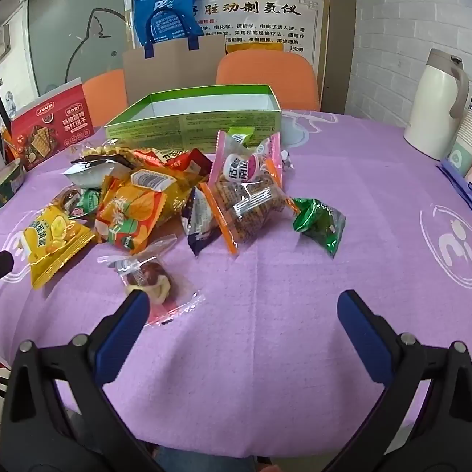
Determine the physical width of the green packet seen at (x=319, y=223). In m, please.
0.055 m
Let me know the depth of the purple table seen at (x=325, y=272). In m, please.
0.180 m
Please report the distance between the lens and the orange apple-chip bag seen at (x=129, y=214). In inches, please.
7.3 in
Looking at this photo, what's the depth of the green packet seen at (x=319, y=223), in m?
0.190 m
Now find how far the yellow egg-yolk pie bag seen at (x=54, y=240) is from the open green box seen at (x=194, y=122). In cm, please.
23.6 cm
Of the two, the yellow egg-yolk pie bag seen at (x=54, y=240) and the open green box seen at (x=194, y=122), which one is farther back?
the open green box
